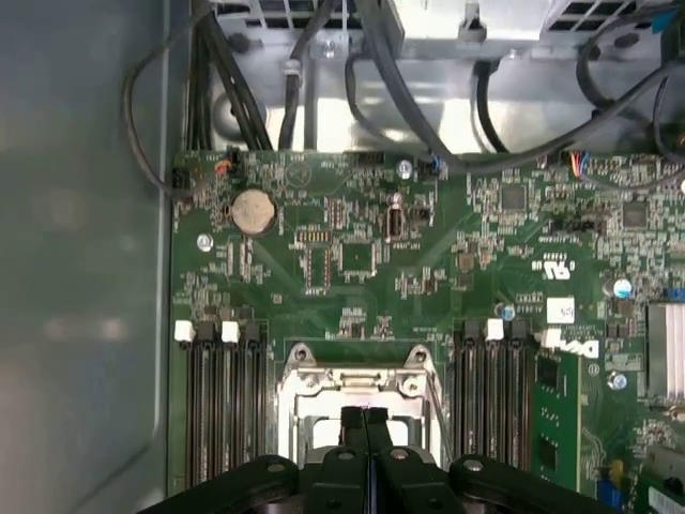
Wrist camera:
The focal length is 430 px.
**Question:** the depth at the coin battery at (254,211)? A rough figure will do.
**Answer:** Estimated at 20cm.

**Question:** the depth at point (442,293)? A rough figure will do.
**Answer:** Estimated at 20cm.

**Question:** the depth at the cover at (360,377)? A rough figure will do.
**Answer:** Estimated at 19cm.

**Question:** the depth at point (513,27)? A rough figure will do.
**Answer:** Estimated at 12cm.

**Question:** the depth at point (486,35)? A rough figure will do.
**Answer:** Estimated at 12cm.

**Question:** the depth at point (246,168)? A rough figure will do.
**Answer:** Estimated at 20cm.

